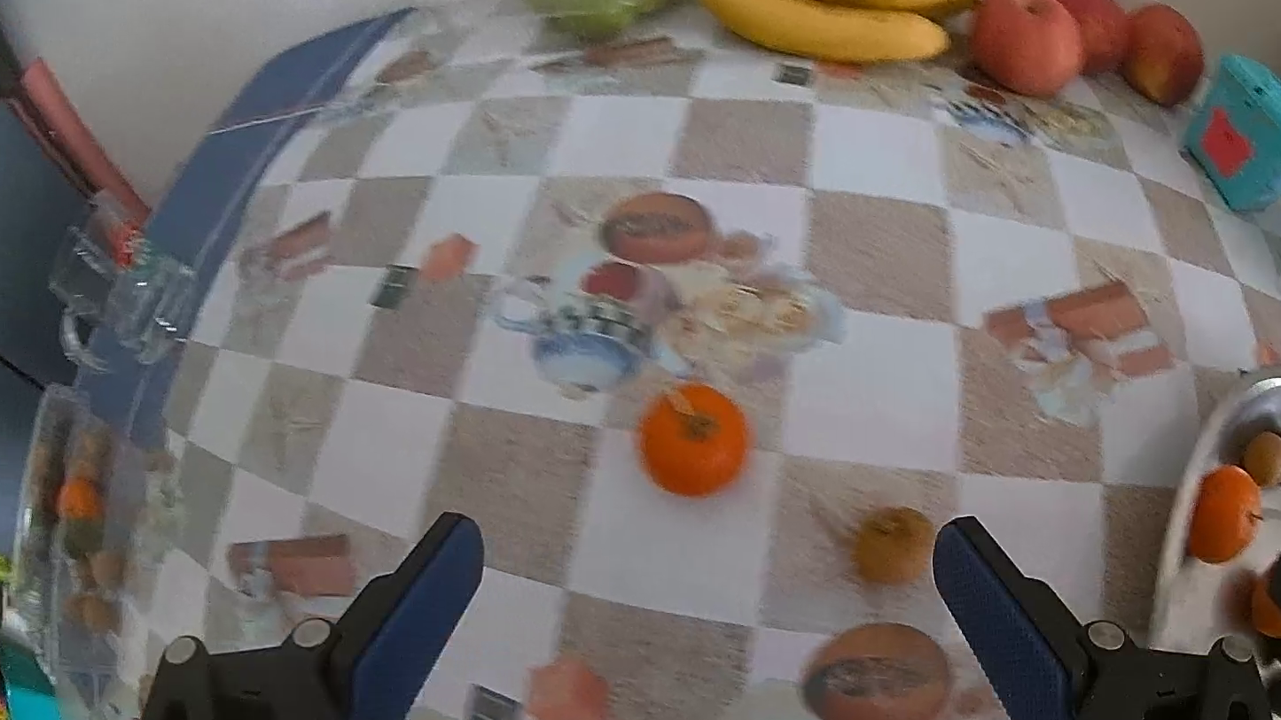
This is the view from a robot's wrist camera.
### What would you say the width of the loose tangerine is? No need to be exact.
37 mm

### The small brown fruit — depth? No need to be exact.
151 mm

